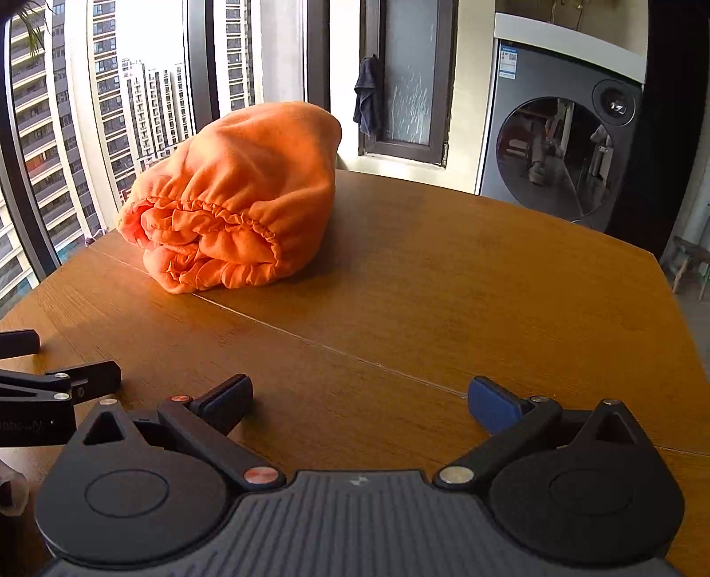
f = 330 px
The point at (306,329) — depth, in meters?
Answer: Close to 0.194 m.
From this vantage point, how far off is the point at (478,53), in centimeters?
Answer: Maybe 99.5 cm.
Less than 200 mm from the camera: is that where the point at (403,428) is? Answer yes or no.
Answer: yes
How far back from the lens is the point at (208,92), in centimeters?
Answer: I'd estimate 85.0 cm.
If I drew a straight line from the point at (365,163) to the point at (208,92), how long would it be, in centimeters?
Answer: Roughly 89.3 cm.
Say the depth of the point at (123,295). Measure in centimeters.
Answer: Around 21.5 cm.
